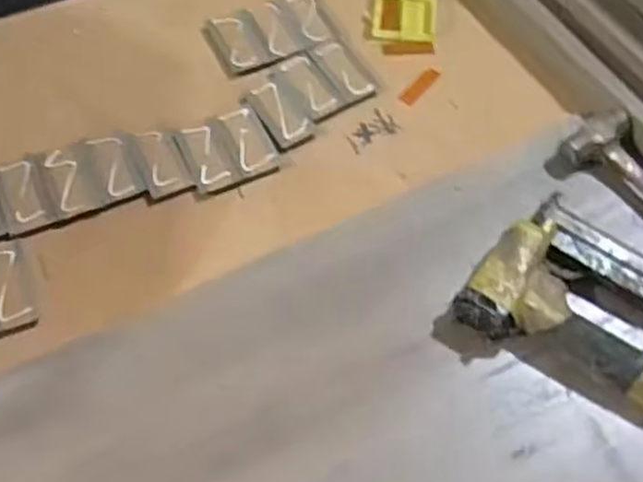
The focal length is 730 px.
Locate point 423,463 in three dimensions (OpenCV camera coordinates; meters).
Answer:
(0.076, 0.166, 0.546)

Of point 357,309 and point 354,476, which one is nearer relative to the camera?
point 354,476

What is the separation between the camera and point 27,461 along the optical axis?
0.527 metres

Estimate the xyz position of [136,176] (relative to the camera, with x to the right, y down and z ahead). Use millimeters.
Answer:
(-168, -59, 662)

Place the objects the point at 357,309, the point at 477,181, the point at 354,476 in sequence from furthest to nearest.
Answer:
the point at 477,181, the point at 357,309, the point at 354,476

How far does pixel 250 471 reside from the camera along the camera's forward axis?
21.17 inches

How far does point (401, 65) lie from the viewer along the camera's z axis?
2.453 ft

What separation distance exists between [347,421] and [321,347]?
6.0 cm

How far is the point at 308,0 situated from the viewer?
785mm

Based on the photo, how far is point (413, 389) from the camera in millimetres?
570

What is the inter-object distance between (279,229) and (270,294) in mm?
70

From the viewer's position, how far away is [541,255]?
60.4 cm

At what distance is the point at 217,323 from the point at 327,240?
4.70 inches

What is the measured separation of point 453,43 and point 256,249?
0.320 m

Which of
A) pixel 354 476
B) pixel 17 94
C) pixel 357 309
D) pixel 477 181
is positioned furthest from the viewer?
pixel 17 94

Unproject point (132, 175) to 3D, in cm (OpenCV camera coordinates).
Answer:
(-17.2, -6.0, 66.3)

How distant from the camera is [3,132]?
757 mm

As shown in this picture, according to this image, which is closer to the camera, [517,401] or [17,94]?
[517,401]

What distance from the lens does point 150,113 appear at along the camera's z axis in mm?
780

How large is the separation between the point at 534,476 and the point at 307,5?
1.700 feet

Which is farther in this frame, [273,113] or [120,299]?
[273,113]

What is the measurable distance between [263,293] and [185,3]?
1.233 ft

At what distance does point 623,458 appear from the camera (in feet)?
1.815
